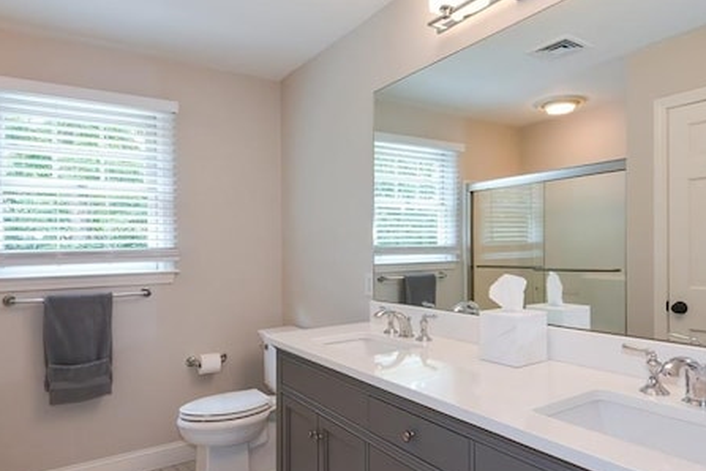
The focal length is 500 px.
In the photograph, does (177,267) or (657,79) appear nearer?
(657,79)

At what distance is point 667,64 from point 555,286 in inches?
27.9

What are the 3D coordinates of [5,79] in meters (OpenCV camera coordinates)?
(-1.70, -0.76, 2.51)

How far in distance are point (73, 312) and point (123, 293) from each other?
27cm

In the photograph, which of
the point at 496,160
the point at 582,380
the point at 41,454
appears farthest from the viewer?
the point at 41,454

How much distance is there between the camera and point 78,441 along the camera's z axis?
2664 mm

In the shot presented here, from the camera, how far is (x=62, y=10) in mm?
2373

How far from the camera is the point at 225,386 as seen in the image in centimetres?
305

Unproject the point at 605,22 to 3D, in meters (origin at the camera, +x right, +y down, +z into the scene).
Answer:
(0.74, -0.62, 1.45)

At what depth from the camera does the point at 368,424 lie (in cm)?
147

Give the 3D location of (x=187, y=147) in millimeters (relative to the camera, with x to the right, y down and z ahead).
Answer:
(-977, -516, 2988)

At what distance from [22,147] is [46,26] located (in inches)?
24.0

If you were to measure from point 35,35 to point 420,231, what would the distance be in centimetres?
220

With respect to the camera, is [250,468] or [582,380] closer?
[582,380]

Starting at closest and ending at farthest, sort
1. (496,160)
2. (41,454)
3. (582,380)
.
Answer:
(582,380) < (496,160) < (41,454)

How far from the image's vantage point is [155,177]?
114 inches

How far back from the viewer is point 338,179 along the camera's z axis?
105 inches

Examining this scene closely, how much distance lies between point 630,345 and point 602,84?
2.51 feet

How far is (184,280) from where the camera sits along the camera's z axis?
9.68 ft

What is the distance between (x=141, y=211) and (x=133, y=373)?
914mm

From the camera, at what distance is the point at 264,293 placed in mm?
3222

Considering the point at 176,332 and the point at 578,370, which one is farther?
the point at 176,332

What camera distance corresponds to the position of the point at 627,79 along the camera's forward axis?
4.61 feet
